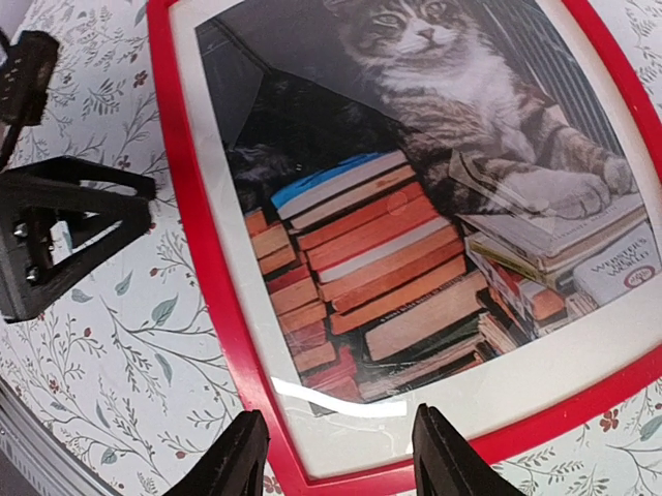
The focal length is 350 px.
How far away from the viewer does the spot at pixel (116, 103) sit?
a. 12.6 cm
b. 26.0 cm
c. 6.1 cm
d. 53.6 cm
b. 26.0 cm
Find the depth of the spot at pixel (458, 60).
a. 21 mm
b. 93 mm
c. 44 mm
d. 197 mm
d. 197 mm
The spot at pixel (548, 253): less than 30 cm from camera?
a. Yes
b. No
a. Yes
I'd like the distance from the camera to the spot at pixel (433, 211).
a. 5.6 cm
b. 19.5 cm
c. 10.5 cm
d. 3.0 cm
b. 19.5 cm
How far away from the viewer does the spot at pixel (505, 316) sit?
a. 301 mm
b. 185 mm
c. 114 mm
b. 185 mm
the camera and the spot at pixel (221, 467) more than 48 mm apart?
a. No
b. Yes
b. Yes
